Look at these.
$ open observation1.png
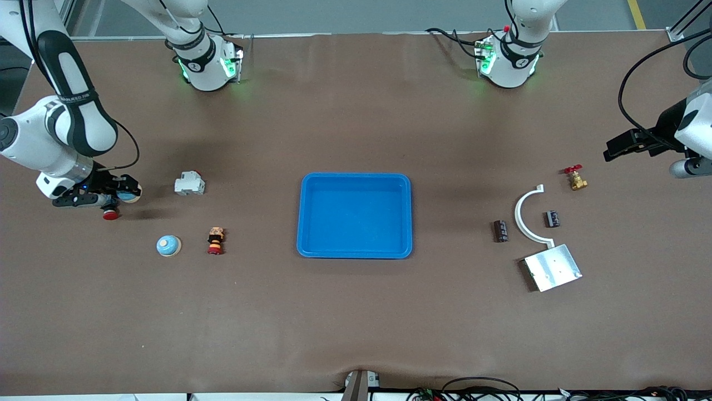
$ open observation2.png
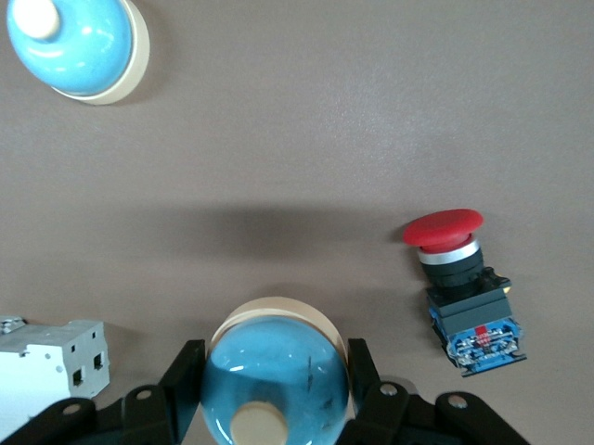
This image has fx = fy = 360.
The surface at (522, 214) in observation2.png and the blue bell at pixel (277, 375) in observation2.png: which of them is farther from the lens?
the surface at (522, 214) in observation2.png
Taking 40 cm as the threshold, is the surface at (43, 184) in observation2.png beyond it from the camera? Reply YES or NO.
NO
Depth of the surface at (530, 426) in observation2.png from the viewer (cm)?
roughly 20.8 cm
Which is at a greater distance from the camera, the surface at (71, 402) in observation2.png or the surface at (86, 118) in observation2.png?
the surface at (86, 118) in observation2.png
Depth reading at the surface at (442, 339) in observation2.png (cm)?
roughly 18.6 cm
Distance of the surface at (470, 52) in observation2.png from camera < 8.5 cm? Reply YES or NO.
NO
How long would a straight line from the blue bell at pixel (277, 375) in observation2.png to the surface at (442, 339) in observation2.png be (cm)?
roughly 10.2 cm
